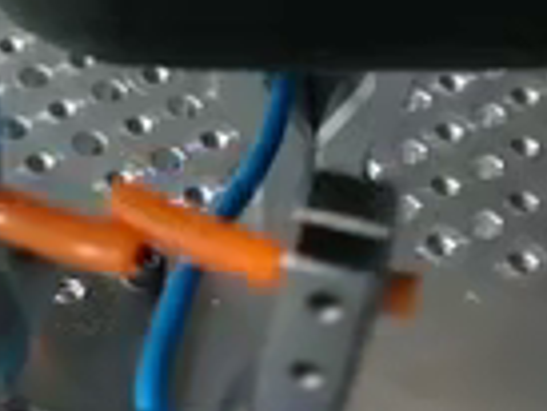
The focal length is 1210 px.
Which has the lower depth value, pixel [117, 253] or pixel [489, 153]?
Answer: Pixel [117, 253]
Along the viewing direction, how far away is pixel [129, 237]? In inches, please.
Answer: 2.9 in
Please give distance of pixel [489, 153] from pixel [493, 201]. In inches, please.
Answer: 0.7 in
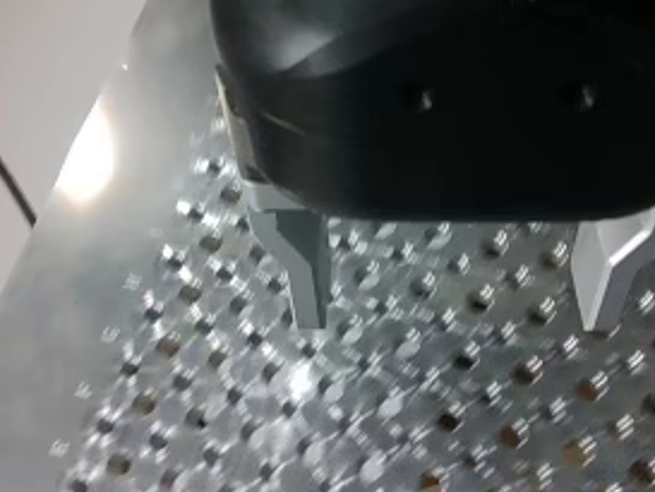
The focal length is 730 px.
Which has the lower depth value, pixel [358, 404] or pixel [89, 27]?
Answer: Pixel [358, 404]
Along the viewing direction, how far away is pixel [217, 262]? In inches, please.
Answer: 10.4 in
Please give distance of pixel [89, 27] from pixel [358, 404]. In inches, please.
Answer: 8.4 in
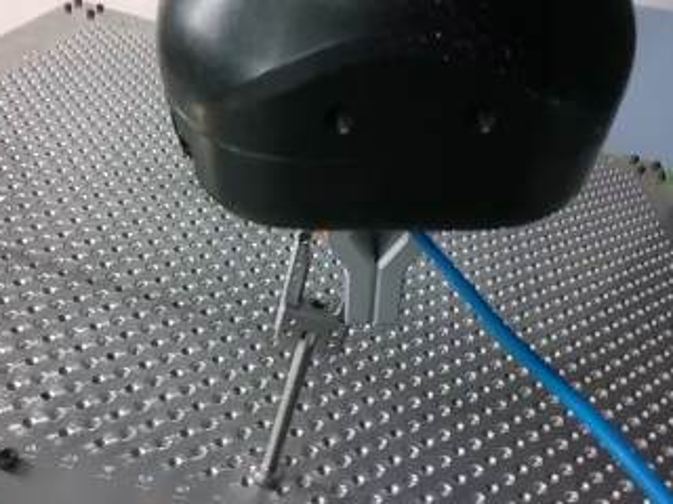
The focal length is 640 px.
Which has the lower depth value, pixel [631, 276] or pixel [226, 303]?
Answer: Pixel [226, 303]
Along the viewing direction, how far away is pixel [303, 416]? In inches, please.
Answer: 15.1 in
Please give distance of pixel [83, 452] from pixel [631, 276]. In inches, please.
Answer: 20.3 in
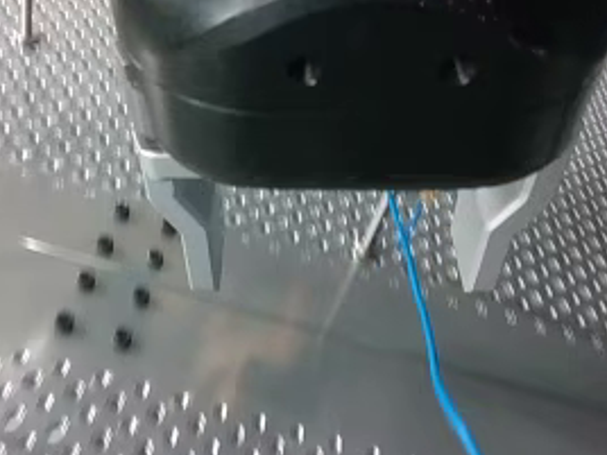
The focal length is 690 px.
Which has the lower depth value, pixel [257, 227] or pixel [87, 71]?
Answer: Pixel [257, 227]
Along the viewing direction, how far away is pixel [75, 356]? In inches, please.
Answer: 13.4 in
Please give distance of pixel [601, 121] from pixel [257, 227]. In inches, please.
Answer: 16.9 in
